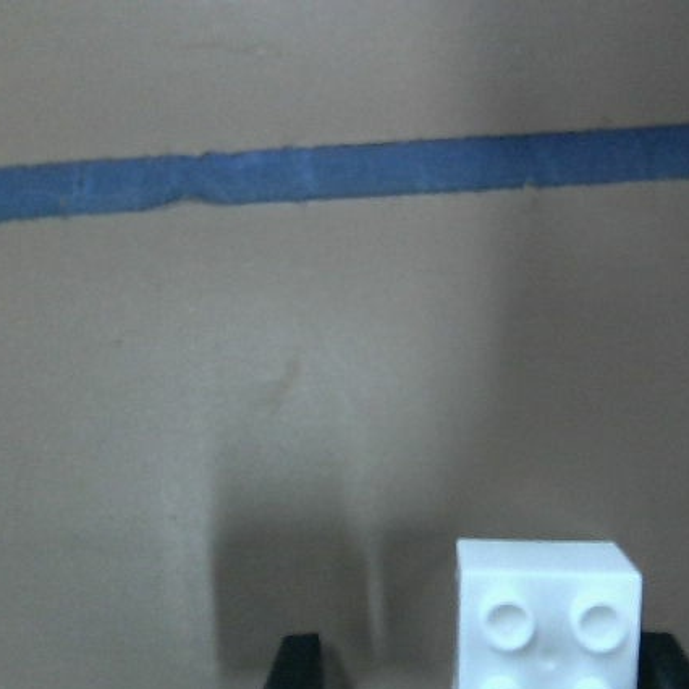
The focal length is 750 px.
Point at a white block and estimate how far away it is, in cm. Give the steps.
Pixel: (549, 610)
Edge pixels: (458, 640), (637, 643)
Size in the image = √((637 − 458)² + (643 − 640)²) = 179 px
Physical size ≈ 3.3 cm
Distance from the camera = focal length × physical size / size in the image = 750 × 3.3 / 179 = 13.8 cm
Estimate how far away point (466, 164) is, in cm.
14.7
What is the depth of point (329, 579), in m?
0.156
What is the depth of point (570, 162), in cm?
14.7
